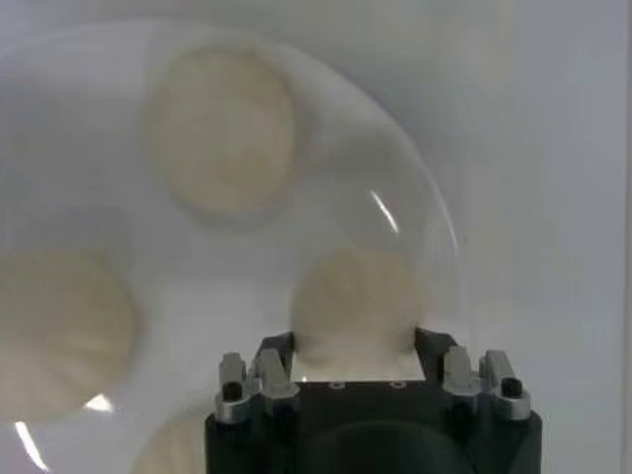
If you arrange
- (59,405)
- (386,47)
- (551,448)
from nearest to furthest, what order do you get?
1. (59,405)
2. (386,47)
3. (551,448)

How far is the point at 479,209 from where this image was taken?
289 mm

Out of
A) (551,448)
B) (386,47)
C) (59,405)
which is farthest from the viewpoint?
(551,448)

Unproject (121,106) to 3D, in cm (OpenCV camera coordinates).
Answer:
(-10.0, -6.7, 22.5)

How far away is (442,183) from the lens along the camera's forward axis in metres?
0.282

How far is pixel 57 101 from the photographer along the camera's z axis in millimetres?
215

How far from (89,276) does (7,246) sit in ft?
0.130

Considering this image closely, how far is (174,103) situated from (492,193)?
21.2 cm

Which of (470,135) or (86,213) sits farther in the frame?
(470,135)

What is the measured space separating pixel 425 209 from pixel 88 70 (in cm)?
19.7

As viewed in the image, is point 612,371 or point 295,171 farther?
point 612,371

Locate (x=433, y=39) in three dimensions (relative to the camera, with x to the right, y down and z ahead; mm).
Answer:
(79, -133, 283)

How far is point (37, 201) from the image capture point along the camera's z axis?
220mm

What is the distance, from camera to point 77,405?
22.4 centimetres

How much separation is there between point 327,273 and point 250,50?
12.9cm

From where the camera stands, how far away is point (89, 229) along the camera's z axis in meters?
0.227

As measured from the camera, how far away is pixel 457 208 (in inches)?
11.20

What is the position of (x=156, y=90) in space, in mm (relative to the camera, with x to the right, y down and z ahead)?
(-83, -77, 228)

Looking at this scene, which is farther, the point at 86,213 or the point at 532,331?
the point at 532,331

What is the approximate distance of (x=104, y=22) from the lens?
0.769ft

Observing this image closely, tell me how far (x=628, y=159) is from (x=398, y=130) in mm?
210

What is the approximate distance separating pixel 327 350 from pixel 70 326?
0.443 feet

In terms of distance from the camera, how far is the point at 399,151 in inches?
9.94
